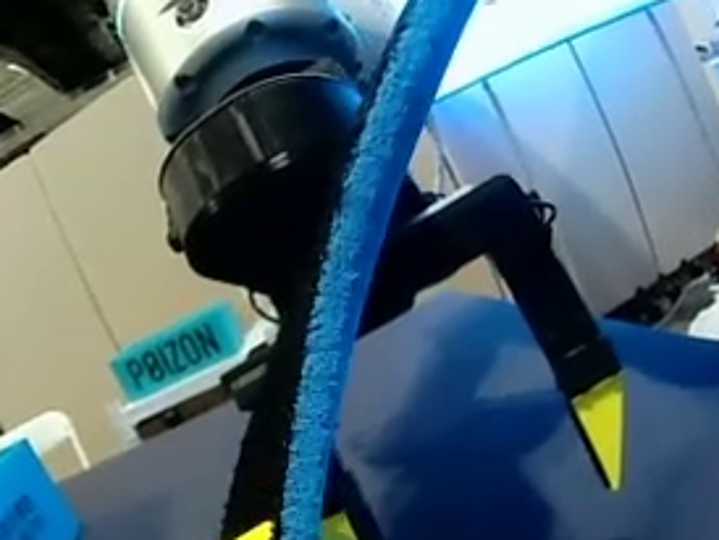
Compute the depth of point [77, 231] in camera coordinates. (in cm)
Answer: 217.1 cm
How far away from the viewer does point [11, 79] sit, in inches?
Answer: 202.9 in
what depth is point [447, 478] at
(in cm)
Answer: 39.3 cm
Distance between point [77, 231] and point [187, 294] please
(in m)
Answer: 0.576 m
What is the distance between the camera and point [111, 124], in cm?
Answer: 213.4 cm
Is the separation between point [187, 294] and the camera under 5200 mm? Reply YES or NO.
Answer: YES
